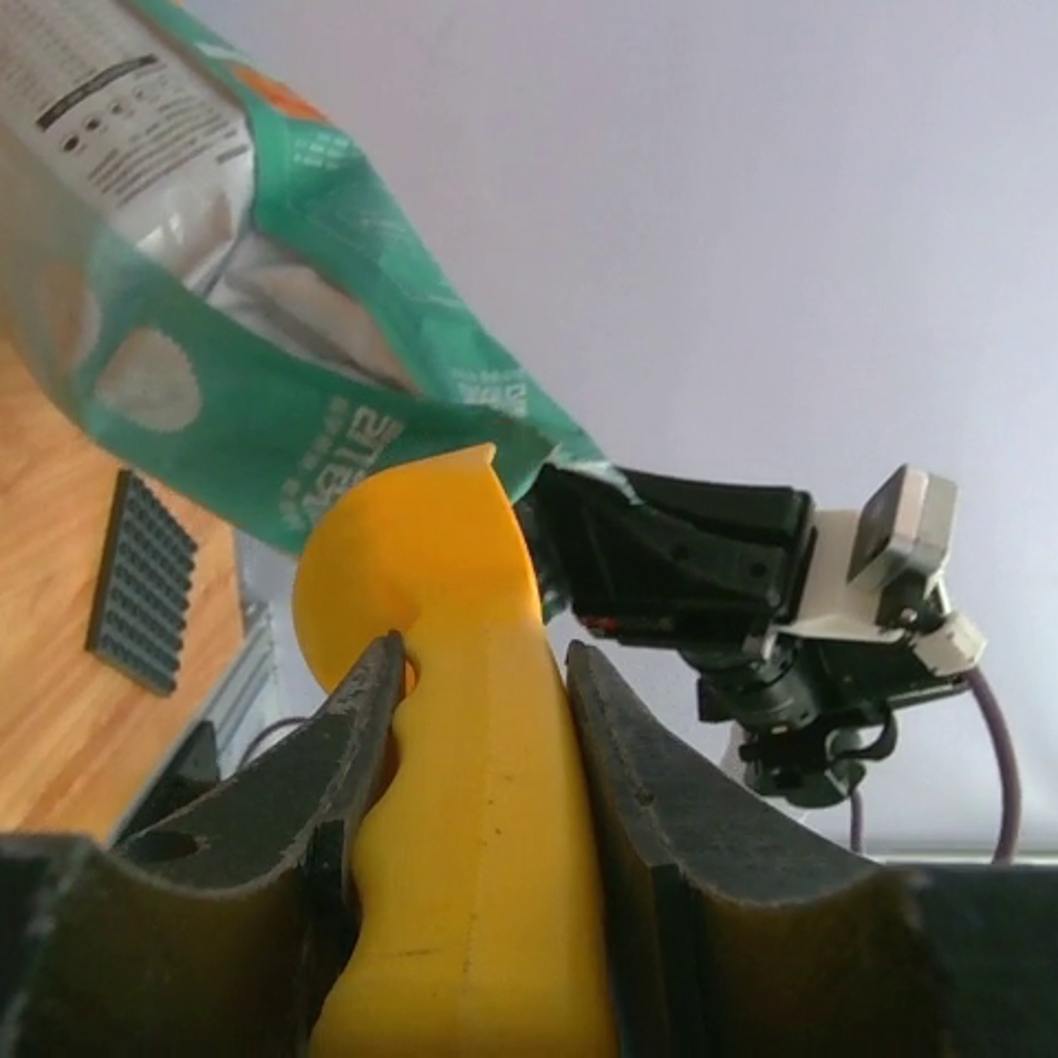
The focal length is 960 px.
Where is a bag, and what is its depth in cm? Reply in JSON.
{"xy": [186, 243], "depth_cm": 31.0}
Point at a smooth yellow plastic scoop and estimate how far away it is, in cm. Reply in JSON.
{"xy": [477, 975], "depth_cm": 7.6}
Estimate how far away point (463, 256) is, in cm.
88.1
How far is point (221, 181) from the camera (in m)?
0.315
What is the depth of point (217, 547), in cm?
84.6
